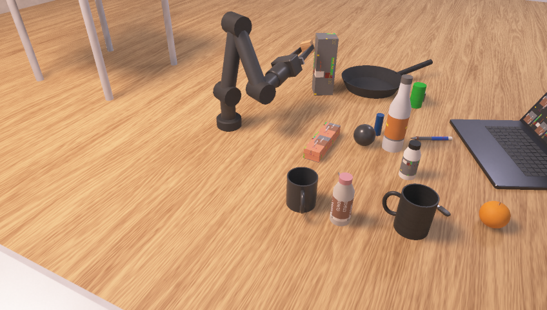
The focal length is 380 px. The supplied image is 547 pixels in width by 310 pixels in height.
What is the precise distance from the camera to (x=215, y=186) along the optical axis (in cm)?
101.2

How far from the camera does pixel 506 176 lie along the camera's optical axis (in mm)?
1035

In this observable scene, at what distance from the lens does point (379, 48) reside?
1.879 metres

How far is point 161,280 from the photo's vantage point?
30.32 inches

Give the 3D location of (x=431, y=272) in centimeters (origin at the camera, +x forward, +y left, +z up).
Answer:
(79.1, -32.7, -24.3)

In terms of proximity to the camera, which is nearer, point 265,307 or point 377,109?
point 265,307

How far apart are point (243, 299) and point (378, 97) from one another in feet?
3.165

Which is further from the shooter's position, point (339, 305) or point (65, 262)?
point (65, 262)

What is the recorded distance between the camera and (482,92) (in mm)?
1485

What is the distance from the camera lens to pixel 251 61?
3.604ft

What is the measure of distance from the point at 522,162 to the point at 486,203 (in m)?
0.305

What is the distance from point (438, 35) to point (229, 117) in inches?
55.77

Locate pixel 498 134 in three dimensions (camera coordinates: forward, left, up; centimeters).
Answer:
(120.9, -71.5, 6.4)

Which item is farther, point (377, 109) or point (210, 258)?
point (377, 109)

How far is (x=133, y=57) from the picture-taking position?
175.9cm

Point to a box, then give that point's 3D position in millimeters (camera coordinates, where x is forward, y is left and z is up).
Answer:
[324,63], at (1382, -186, 331)

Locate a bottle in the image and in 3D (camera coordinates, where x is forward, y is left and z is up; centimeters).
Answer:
(398, 117), at (107.8, -35.3, 10.7)

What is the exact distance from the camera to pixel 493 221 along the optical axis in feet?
2.840

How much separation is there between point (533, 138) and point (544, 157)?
10.6 centimetres

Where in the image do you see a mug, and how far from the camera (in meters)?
(301, 192), 0.883 meters
